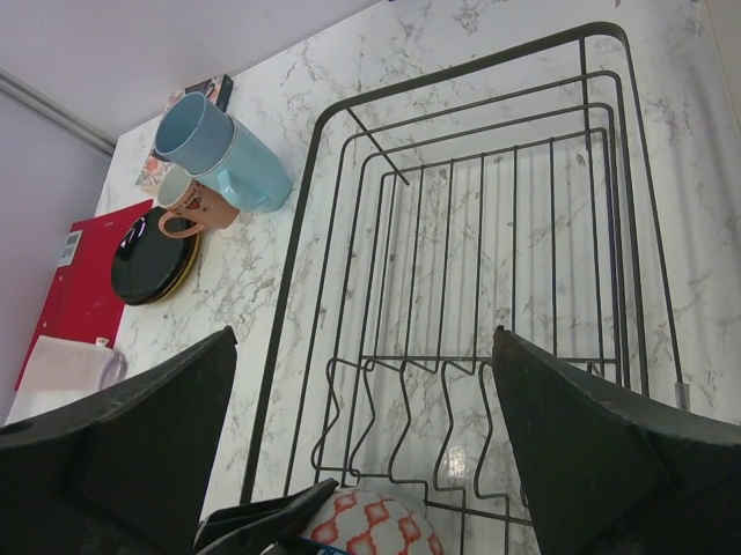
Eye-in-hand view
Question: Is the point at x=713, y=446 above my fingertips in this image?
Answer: No.

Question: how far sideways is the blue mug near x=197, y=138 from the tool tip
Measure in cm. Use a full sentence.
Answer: The side-to-side move that centers the gripper on the blue mug near x=197, y=138 is 16.7 centimetres left.

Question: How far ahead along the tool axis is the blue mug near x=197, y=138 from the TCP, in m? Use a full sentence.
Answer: The fingertips would draw even with the blue mug near x=197, y=138 after a forward move of 0.319 metres.

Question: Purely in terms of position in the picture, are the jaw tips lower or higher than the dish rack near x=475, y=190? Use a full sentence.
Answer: In the picture, the jaw tips appear lower than the dish rack near x=475, y=190.

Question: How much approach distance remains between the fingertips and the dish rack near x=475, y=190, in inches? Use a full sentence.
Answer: The gripper's remaining advance to be level with the dish rack near x=475, y=190 is 10.4 inches.

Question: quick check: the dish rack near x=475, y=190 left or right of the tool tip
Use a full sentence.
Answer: Relative to my fingers, the dish rack near x=475, y=190 is on my right.

